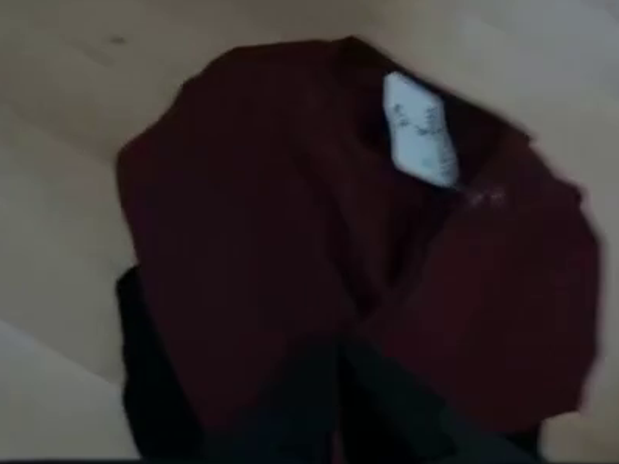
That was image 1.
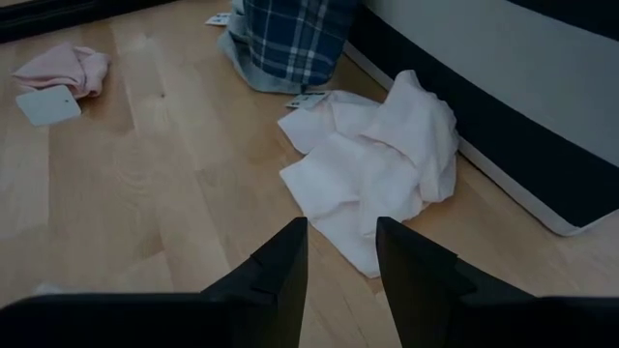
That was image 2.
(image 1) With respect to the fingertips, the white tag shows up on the right side of the frame.
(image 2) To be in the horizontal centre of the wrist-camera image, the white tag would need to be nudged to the right.
